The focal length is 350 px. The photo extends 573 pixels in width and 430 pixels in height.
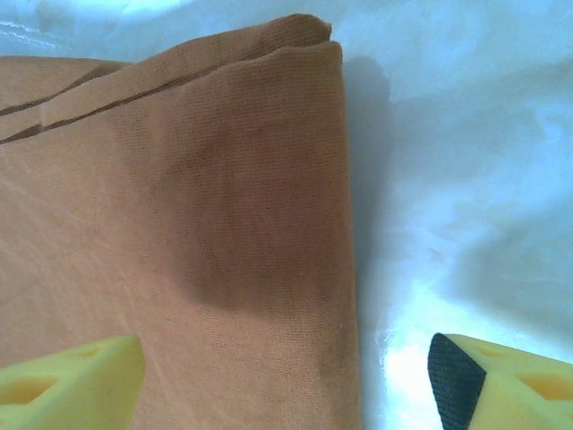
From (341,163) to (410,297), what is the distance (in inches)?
2.05

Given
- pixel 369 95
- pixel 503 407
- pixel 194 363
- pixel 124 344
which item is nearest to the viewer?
pixel 503 407

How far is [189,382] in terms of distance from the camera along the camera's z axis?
6.47 inches

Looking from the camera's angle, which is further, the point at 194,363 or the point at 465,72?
the point at 194,363

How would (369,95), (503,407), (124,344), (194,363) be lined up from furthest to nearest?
(194,363) → (369,95) → (124,344) → (503,407)

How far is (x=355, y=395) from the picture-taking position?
120mm

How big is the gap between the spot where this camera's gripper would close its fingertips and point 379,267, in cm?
4.4

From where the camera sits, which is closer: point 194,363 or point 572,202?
point 572,202

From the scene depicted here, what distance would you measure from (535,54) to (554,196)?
37 mm

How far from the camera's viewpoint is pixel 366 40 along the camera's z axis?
10.8cm

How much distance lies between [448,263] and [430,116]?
0.045 meters

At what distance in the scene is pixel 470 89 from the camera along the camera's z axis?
97 millimetres

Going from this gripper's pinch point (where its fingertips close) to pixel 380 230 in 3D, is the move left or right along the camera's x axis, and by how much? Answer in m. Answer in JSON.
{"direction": "right", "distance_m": 0.031}

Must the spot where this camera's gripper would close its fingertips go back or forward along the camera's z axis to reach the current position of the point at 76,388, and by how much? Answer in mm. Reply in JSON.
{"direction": "back", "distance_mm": 28}

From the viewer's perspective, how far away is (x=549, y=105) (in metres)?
0.090

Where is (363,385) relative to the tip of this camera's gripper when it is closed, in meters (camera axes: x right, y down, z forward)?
(0.028, 0.027, 0.037)

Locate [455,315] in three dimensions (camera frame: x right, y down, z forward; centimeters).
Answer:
(5.3, 3.1, 11.0)

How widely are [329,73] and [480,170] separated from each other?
0.167 ft

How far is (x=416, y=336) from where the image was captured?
117 mm

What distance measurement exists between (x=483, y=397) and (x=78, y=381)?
0.080 meters

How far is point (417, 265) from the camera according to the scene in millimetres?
113

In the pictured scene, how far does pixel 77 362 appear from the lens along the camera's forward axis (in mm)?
74

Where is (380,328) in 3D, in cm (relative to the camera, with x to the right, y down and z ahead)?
(3.3, 3.8, 12.3)

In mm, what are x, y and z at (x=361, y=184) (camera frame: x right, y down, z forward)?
(25, -11, 117)

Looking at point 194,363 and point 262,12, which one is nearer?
point 262,12

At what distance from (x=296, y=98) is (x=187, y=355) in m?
0.124

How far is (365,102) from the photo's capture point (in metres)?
0.111
